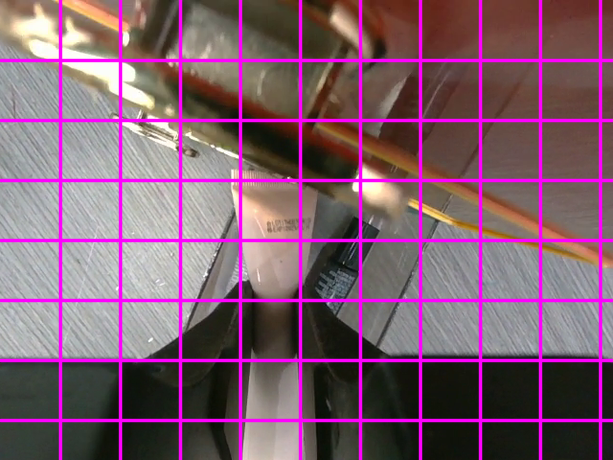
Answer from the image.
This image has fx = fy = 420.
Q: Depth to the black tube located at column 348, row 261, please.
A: 0.224m
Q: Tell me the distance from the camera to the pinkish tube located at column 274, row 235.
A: 0.123m
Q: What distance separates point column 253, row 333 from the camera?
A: 0.125m
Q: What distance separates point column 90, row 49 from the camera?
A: 0.067m
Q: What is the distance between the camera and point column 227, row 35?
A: 0.072m
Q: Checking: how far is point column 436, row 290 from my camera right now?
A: 0.244m
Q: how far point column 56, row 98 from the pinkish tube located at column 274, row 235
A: 0.161m
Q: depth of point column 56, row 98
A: 0.205m
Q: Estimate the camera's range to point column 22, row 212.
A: 0.211m
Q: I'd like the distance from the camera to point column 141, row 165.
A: 0.215m
